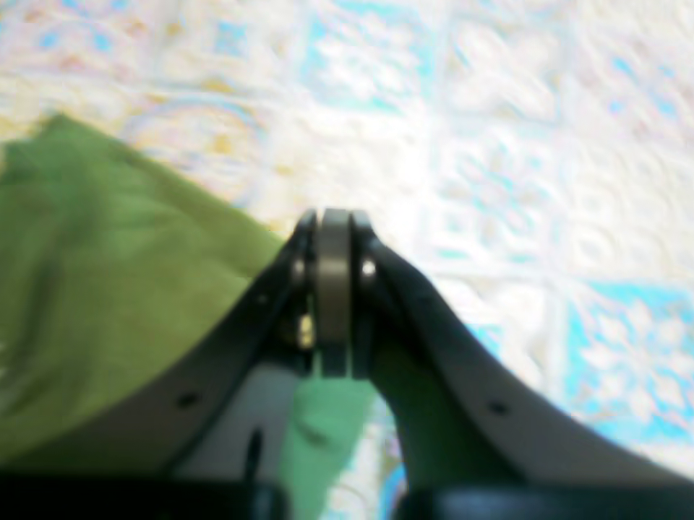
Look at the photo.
Q1. How far does the t-shirt seen at (66, 274) sit from point (132, 343)?
(A) 5 cm (B) 21 cm (C) 44 cm (D) 10 cm
A1. A

Q2. Is the distance from the camera to the t-shirt seen at (66, 274) greater than the distance to point (309, 105)?
(A) Yes (B) No
A2. B

Q3. How far is point (53, 109) from me, looking through this camera?
(A) 40 cm (B) 7 cm (C) 12 cm (D) 22 cm
A3. D

Q4. is point (494, 37) further away than 20 cm from cam
(A) No (B) Yes
A4. B

Q5. Give the 3D distance separating point (494, 37) and point (441, 269).
(A) 7 cm (B) 34 cm (C) 16 cm (D) 72 cm
A5. C

Q6. what depth is point (132, 343) at
(A) 52 cm (B) 20 cm (C) 32 cm (D) 84 cm
A6. B

